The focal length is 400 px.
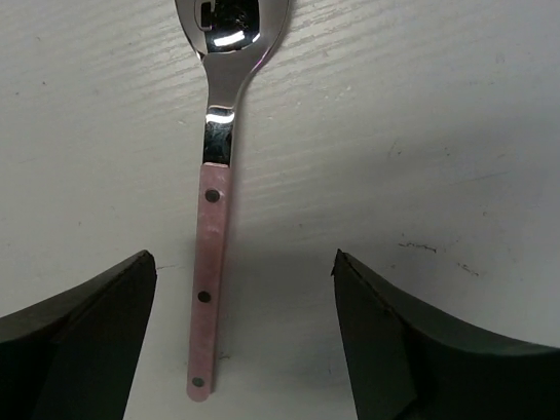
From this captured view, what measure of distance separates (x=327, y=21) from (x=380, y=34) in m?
0.020

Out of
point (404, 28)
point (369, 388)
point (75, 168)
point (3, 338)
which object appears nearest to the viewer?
point (3, 338)

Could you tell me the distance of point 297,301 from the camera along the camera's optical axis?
0.581ft

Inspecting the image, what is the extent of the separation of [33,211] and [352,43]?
15.6 centimetres

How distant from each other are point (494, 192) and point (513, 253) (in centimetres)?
2.6

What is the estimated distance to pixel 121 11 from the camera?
0.154m

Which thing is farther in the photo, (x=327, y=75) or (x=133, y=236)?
(x=133, y=236)

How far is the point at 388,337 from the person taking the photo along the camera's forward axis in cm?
8.8

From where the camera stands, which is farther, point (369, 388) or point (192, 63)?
point (192, 63)

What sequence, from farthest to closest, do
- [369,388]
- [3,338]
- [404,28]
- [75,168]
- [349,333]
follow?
[75,168] > [404,28] > [349,333] > [369,388] > [3,338]

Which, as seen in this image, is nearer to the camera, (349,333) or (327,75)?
(349,333)

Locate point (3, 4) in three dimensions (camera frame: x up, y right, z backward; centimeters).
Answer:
(8.3, -11.2, -15.8)

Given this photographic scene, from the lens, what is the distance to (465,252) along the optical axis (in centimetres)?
16.4

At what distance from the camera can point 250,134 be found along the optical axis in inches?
6.33

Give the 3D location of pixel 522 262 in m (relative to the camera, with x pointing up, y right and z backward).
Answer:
(-0.021, 0.096, -0.162)

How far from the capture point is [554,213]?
6.17 inches

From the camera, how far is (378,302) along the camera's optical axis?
0.319 feet

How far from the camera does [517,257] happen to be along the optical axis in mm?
162

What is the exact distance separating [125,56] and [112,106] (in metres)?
0.021

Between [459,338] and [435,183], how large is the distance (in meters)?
0.094

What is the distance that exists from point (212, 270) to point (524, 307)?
13.0cm

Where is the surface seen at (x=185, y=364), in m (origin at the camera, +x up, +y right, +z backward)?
(-0.075, -0.046, -0.192)

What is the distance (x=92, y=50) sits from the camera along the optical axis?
159 mm
